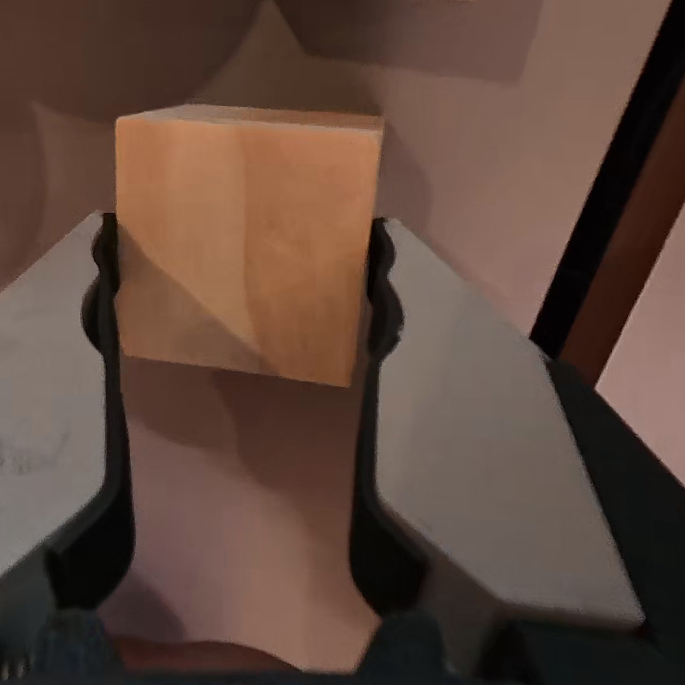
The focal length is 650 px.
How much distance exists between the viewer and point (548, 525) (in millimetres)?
76

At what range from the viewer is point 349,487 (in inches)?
8.11

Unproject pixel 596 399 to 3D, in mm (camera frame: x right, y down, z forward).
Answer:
(32, 7, 93)

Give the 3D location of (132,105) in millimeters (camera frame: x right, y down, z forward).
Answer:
(-57, -64, 162)

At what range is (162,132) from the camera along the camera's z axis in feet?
0.385

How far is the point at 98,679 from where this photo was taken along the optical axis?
53 millimetres

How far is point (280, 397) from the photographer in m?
0.195

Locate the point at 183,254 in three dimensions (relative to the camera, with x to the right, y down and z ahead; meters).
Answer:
(-0.033, -0.018, 0.125)

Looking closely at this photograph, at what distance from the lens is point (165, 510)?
0.710ft

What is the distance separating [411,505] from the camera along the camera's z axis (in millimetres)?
76

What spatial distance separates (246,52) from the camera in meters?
0.155

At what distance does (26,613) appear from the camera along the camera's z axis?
64 mm
